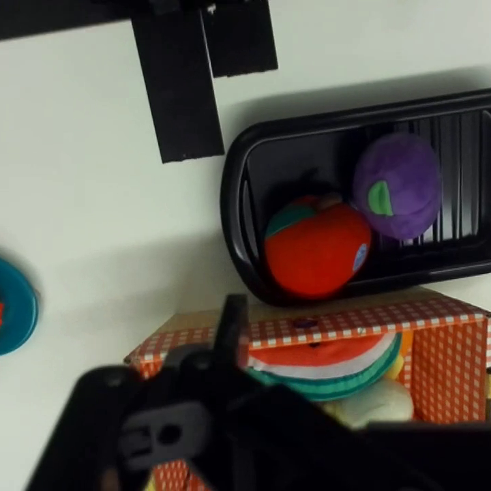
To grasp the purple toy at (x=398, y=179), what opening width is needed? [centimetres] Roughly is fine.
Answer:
Roughly 6 cm.
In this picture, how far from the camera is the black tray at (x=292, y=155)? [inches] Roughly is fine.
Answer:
The camera is 16 in from the black tray at (x=292, y=155).
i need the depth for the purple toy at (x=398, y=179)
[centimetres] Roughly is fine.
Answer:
Maybe 35 cm.
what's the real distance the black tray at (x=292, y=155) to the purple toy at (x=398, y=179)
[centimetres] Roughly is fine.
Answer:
Just about 10 cm.
